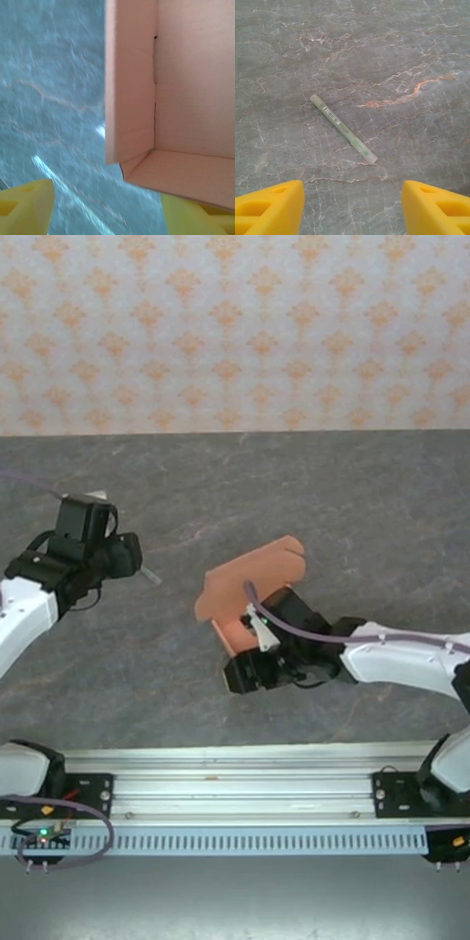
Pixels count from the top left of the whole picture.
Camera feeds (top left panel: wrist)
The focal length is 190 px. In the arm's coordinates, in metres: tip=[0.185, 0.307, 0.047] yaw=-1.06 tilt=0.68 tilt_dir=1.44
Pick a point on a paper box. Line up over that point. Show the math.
Paper box: at (193, 98)
Spot straight below the gripper: (135, 168)
Gap right in the picture ≈ 0.033 m
Gap up in the picture ≈ 0.044 m
Picture right, in the arm's axes = (cos(yaw), sin(yaw)) = (cos(-1.06), sin(-1.06)) = (0.489, -0.872)
Picture up, in the arm's axes = (-sin(yaw), cos(yaw)) = (0.872, 0.489)
Move = gap right × picture right + gap up × picture up = 0.033 × (0.489, -0.872) + 0.044 × (0.872, 0.489) = (0.055, -0.007) m
Target = tip + move = (0.185, 0.307) + (0.055, -0.007) = (0.240, 0.300) m
Length of the move = √(0.055² + (-0.007)²) = 0.055 m
Lined up to begin with (within 0.02 m)? 0.055 ≥ 0.02, so no
